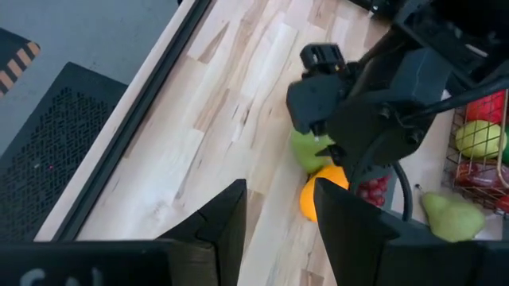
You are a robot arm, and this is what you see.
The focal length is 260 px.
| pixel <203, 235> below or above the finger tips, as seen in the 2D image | below |
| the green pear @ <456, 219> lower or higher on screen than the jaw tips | lower |
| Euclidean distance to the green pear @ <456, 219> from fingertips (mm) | 445 |
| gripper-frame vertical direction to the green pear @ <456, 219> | down |
